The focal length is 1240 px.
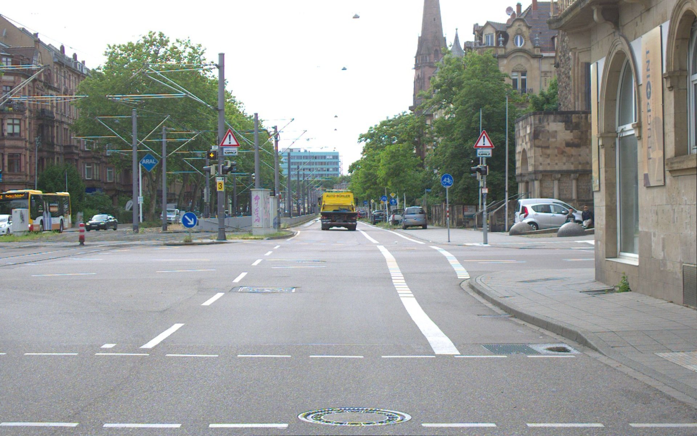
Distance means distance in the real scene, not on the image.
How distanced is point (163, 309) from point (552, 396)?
9.10 meters

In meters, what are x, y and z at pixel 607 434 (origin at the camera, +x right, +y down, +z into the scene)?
(1.72, 1.44, 8.18)

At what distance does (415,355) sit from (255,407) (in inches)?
143

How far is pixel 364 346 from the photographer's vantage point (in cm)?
1342

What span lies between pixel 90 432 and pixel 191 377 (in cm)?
251

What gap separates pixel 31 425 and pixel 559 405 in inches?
148

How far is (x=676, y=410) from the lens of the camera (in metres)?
9.01

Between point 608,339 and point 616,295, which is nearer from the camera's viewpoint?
point 608,339

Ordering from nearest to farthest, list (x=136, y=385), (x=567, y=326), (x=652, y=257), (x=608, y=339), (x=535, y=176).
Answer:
(x=136, y=385) < (x=608, y=339) < (x=567, y=326) < (x=652, y=257) < (x=535, y=176)

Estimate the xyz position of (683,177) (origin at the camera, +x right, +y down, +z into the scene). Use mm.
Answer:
(4510, -473, 16644)

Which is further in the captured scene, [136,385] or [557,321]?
[557,321]

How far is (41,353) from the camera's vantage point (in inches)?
488

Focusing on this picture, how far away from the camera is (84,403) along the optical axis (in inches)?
362

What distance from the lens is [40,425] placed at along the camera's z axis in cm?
832

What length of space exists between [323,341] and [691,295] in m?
5.55

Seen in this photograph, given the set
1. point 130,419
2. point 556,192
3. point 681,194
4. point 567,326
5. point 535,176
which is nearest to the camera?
point 130,419

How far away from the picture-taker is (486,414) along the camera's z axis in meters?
8.83

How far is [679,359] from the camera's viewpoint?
11.9m

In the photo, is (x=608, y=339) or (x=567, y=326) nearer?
(x=608, y=339)

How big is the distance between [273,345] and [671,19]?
7.77 metres

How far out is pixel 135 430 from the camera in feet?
26.6

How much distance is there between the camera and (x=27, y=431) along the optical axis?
8.03 meters

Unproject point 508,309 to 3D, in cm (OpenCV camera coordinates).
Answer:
(253, 149, 1949)
